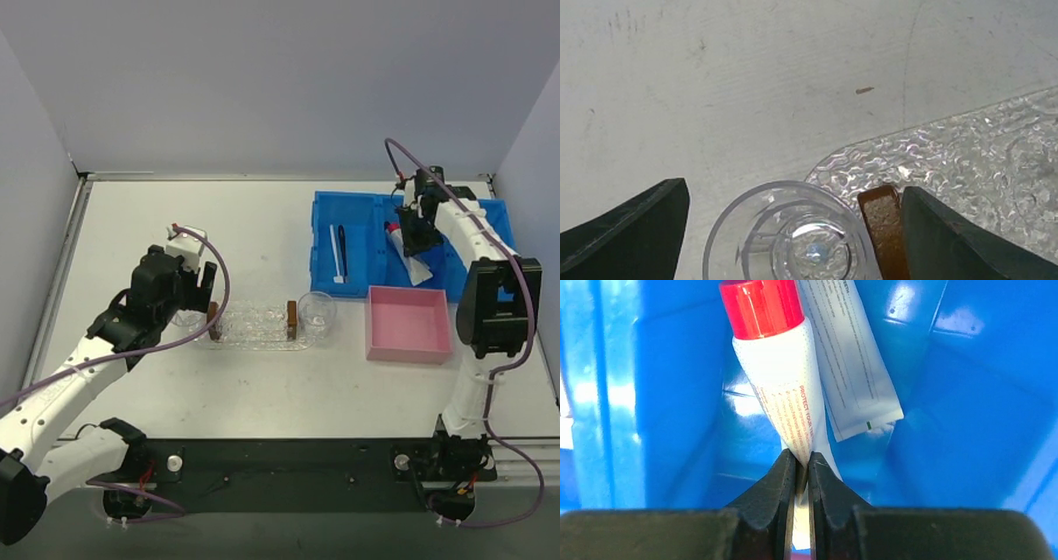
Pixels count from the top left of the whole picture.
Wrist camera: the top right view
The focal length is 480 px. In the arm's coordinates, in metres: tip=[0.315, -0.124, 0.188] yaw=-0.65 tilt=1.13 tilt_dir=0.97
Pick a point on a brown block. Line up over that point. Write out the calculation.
Brown block: pixel (886, 245)
Spot straight below the gripper: (820, 217)
Gap right in the picture ≈ 0.032 m
Gap up in the picture ≈ -0.012 m
Picture right, in the arm's axes = (cos(yaw), sin(yaw)) = (cos(-0.65), sin(-0.65)) = (0.796, -0.605)
Picture up, in the arm's axes = (-sin(yaw), cos(yaw)) = (0.605, 0.796)
Move = gap right × picture right + gap up × picture up = 0.032 × (0.796, -0.605) + (-0.012) × (0.605, 0.796) = (0.018, -0.029) m
New position = tip + move = (0.315, -0.124) + (0.018, -0.029) = (0.333, -0.153) m
Length of the move = √(0.018² + (-0.029)²) = 0.034 m
Lined up before the move (within 0.02 m)? 0.034 ≥ 0.02, so no
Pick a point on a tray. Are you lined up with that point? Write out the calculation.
Tray: pixel (1006, 172)
Spot straight below the gripper: (820, 217)
Gap right in the picture ≈ 0.112 m
Gap up in the picture ≈ 0.035 m
Picture right, in the arm's axes = (cos(yaw), sin(yaw)) = (cos(-0.65), sin(-0.65)) = (0.796, -0.605)
Picture up, in the arm's axes = (-sin(yaw), cos(yaw)) = (0.605, 0.796)
Move = gap right × picture right + gap up × picture up = 0.112 × (0.796, -0.605) + 0.035 × (0.605, 0.796) = (0.110, -0.040) m
New position = tip + move = (0.315, -0.124) + (0.110, -0.040) = (0.425, -0.164) m
Length of the move = √(0.110² + (-0.040)²) = 0.117 m
Lined up (within 0.02 m)? 0.117 ≥ 0.02, so no
